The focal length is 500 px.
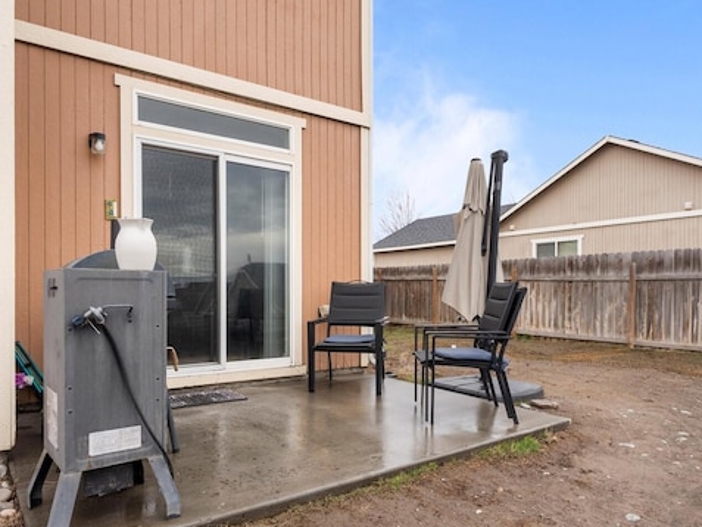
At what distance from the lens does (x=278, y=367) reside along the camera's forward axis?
15.7 feet

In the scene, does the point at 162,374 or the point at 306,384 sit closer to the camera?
the point at 162,374

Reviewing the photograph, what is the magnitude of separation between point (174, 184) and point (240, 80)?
116cm

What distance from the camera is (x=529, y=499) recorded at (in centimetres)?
239

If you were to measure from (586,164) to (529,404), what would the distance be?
33.6 feet

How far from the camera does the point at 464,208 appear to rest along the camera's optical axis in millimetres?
4566

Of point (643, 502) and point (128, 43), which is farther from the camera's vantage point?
point (128, 43)

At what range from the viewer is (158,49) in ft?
13.5

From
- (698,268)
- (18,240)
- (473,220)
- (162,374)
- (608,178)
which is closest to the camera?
(162,374)

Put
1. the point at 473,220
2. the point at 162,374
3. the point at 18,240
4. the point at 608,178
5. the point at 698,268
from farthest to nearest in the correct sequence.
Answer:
the point at 608,178, the point at 698,268, the point at 473,220, the point at 18,240, the point at 162,374

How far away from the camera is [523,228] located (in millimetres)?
13869

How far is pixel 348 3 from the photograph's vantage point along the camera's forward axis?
5.38 metres

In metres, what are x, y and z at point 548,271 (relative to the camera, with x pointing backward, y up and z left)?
(-9.45, -0.16, -3.76)

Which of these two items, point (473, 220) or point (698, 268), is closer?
point (473, 220)

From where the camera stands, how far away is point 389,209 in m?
30.1

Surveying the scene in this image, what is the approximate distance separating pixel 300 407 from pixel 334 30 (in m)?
3.83

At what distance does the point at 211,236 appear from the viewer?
4.37 m

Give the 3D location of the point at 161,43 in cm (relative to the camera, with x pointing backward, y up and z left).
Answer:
(-414, 179, 155)

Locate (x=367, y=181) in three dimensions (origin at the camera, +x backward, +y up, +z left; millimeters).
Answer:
(-5484, 890, -180)

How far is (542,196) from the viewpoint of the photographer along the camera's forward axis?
532 inches

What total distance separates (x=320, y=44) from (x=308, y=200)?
1.61 m

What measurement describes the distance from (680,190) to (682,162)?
1.95 ft

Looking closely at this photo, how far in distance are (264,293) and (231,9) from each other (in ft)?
8.45
